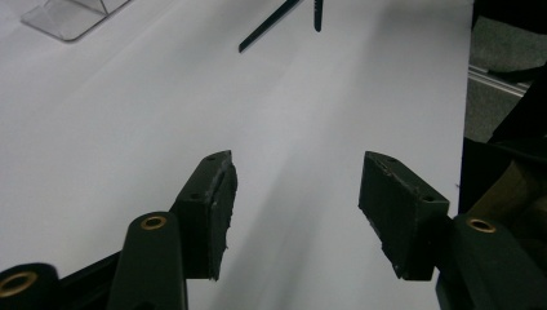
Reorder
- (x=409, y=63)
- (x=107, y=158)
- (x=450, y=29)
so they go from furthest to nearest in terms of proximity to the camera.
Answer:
(x=450, y=29)
(x=409, y=63)
(x=107, y=158)

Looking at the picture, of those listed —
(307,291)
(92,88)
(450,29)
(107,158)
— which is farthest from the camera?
(450,29)

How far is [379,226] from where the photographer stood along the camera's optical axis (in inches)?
3.39

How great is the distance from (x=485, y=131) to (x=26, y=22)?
1334 millimetres

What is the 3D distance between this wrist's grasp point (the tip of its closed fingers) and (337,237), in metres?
0.078

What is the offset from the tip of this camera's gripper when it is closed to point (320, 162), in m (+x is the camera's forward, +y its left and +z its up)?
(0.083, -0.023, 0.001)

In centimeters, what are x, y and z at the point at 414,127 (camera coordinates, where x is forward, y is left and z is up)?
(21.9, -11.2, 2.1)

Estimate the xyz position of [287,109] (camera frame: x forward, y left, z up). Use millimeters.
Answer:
(216, -11, 35)

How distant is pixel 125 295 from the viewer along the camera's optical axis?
47mm

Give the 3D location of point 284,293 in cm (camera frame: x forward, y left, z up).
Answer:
(15.2, -0.7, -7.6)

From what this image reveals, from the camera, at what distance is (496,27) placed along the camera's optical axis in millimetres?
1437

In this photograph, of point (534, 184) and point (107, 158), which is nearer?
point (107, 158)

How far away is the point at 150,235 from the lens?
61 millimetres

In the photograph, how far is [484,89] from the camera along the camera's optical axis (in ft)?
3.923

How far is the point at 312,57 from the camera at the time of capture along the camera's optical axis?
247 mm

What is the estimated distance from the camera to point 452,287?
0.208 feet

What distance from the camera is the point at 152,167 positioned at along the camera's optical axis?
0.182m

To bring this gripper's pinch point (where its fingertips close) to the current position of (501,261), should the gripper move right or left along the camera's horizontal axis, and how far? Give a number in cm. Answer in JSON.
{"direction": "right", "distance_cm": 3.4}

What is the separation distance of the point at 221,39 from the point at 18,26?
6.64 inches

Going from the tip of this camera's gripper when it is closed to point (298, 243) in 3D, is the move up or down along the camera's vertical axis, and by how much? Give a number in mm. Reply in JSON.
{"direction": "down", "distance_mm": 46}

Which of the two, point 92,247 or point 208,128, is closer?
point 92,247

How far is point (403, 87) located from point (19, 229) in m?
0.287

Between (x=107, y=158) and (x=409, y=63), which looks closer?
(x=107, y=158)

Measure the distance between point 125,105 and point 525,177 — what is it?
0.401m

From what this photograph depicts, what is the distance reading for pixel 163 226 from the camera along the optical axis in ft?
0.210

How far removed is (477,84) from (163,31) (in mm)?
1397

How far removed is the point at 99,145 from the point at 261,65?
13.7 cm
